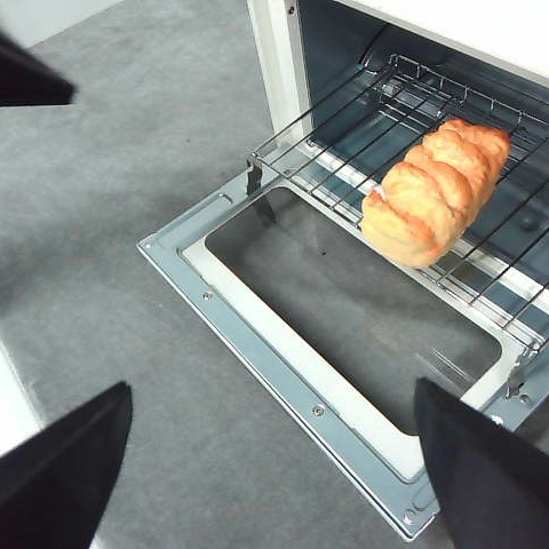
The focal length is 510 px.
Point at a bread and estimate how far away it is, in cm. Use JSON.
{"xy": [431, 195], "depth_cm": 29.9}
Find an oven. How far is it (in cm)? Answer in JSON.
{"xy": [335, 326], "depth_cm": 39.7}
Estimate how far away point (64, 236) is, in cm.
50.0
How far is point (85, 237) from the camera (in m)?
0.494
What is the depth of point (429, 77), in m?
0.471
